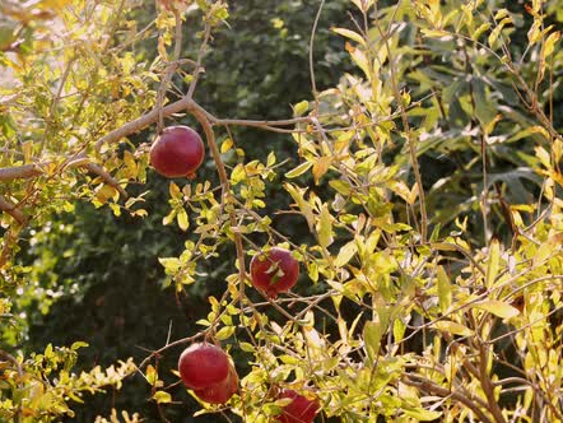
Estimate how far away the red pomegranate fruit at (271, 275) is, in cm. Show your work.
Endpoints: (274, 247), (274, 297)
True size: about 8.7 cm
Size in pixels = 297 - 247 = 50 px
Focal length: about 940 px
Depth = focal length * true size / size in pixels = 940 * 8.7 / 50 = 163.6 cm
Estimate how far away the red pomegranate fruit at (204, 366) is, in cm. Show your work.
Endpoints: (177, 366), (230, 366)
True size: about 8.9 cm
Size in pixels = 230 - 177 = 53 px
Depth = focal length * true size / size in pixels = 940 * 8.9 / 53 = 157.8 cm
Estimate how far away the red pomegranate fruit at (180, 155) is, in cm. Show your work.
Endpoints: (149, 151), (205, 151)
True size: about 9.1 cm
Size in pixels = 205 - 149 = 56 px
Depth = focal length * true size / size in pixels = 940 * 9.1 / 56 = 152.8 cm
